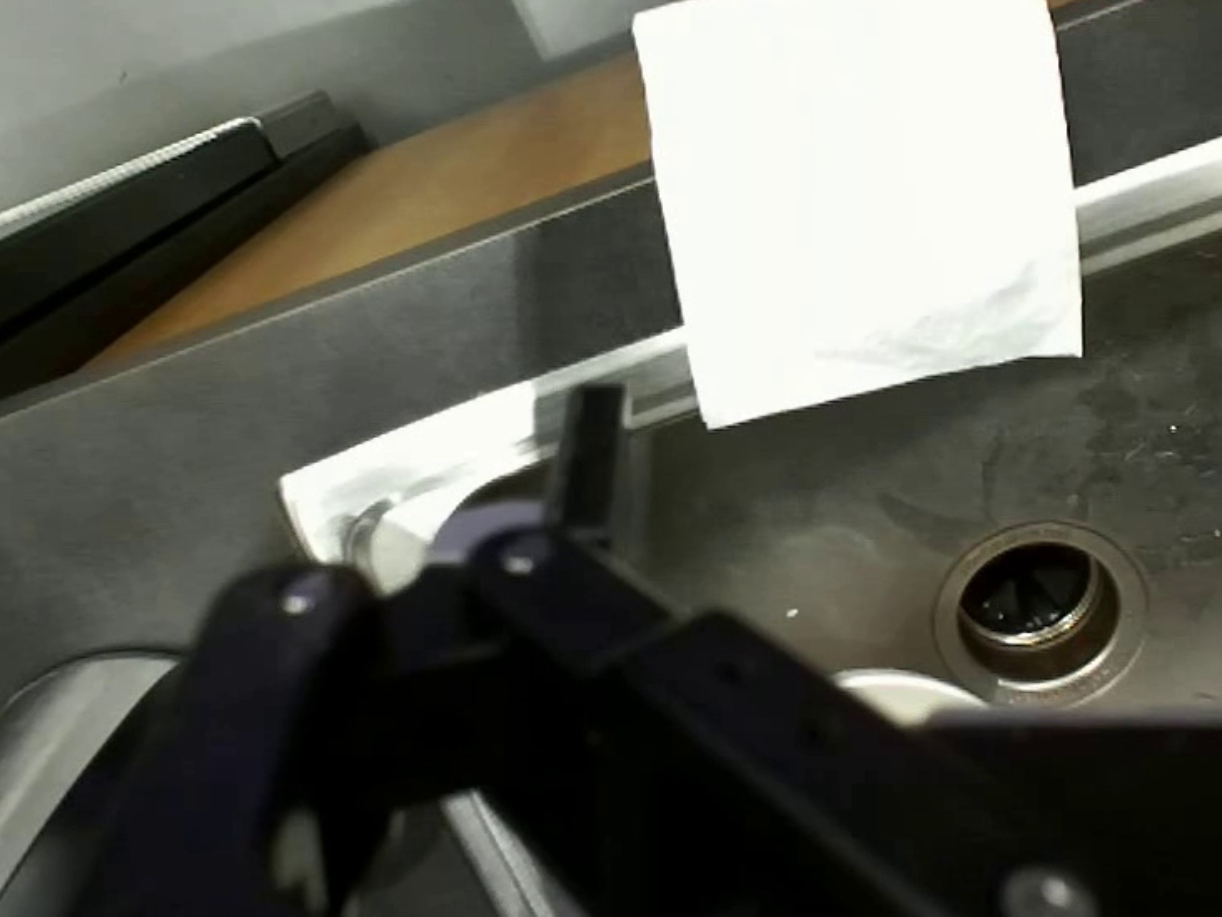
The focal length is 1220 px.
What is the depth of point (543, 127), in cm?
84.9
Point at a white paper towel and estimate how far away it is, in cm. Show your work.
Position in the image: (860, 184)
Endpoints: (665, 219), (1070, 142)
Size in the image = √((1070 − 665)² + (219 − 142)²) = 412 px
Real size ≈ 14.4 cm
Distance = focal length × real size / size in the image = 1220 × 14.4 / 412 = 42.6 cm
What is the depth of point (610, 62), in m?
1.16
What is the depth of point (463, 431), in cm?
46.6
